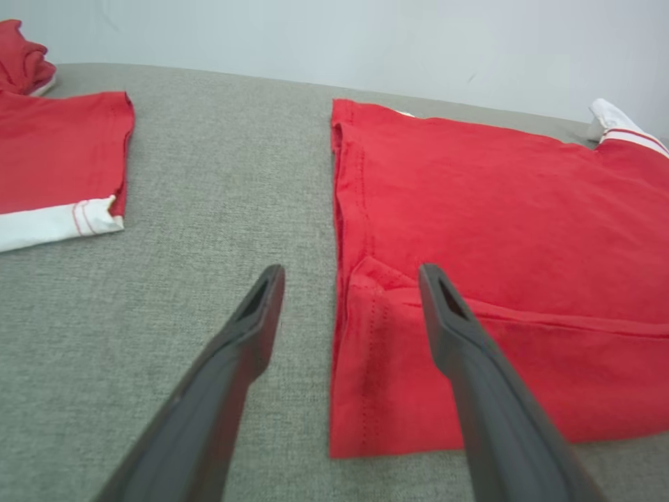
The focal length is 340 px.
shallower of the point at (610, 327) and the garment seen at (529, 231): The point at (610, 327).
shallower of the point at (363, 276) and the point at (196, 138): The point at (363, 276).
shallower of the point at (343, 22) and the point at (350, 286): The point at (350, 286).
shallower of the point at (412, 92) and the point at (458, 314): The point at (458, 314).
